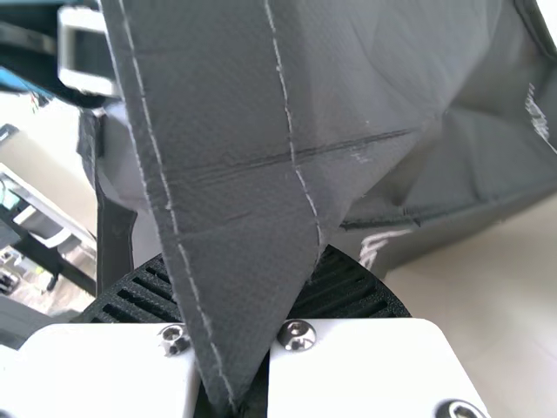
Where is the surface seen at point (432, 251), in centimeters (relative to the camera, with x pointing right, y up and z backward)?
(17.7, -4.9, -39.1)

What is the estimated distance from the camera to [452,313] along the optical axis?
1.104 ft

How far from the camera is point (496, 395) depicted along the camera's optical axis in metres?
0.271

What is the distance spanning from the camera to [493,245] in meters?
0.362

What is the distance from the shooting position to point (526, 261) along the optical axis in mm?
330

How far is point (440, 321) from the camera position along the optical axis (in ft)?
1.106

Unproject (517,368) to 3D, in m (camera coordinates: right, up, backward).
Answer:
(0.194, -0.131, -0.276)

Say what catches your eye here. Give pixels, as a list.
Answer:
- bag (236, 225)

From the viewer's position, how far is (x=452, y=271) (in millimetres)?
367

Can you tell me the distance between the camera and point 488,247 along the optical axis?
0.362 meters

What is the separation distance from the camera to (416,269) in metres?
0.394
